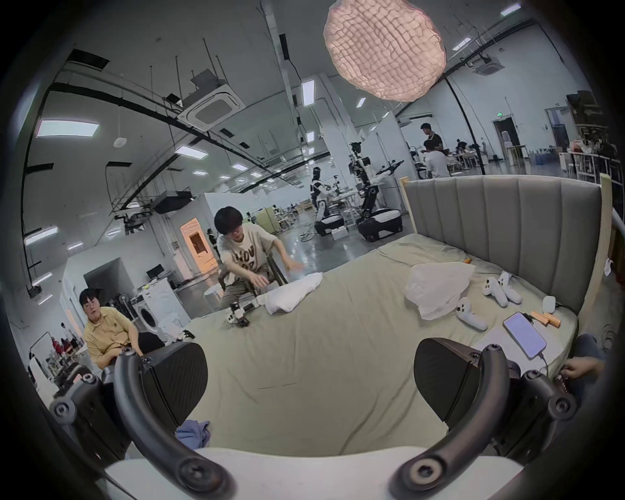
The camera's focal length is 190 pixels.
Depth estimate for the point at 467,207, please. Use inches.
23.2

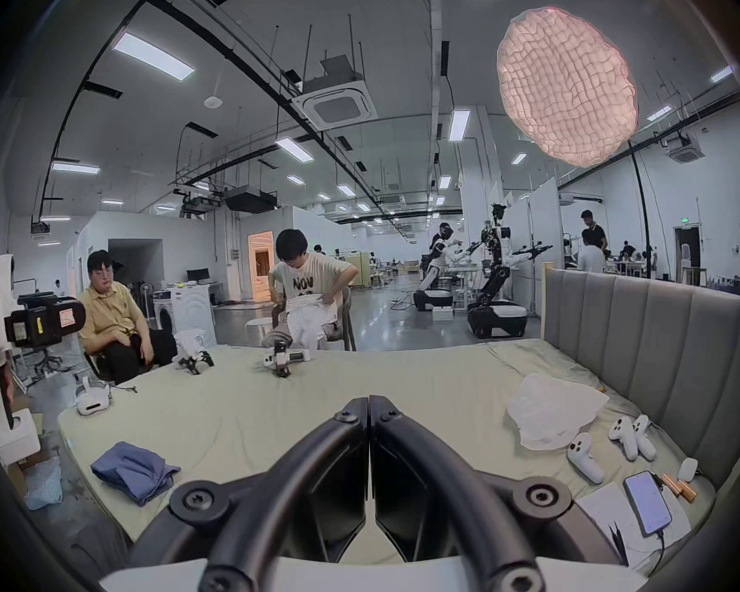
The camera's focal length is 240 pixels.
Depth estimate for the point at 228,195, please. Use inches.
236.7

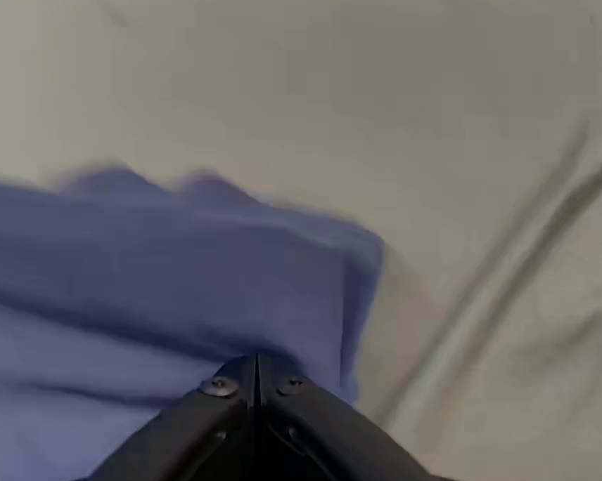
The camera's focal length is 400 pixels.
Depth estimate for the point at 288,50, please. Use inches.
7.9

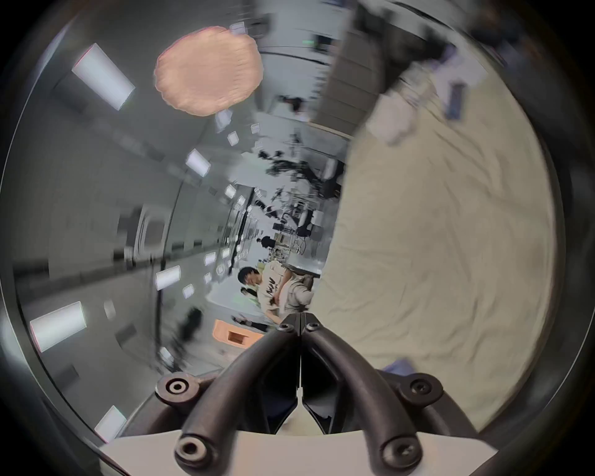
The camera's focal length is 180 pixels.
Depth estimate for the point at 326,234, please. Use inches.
120.4

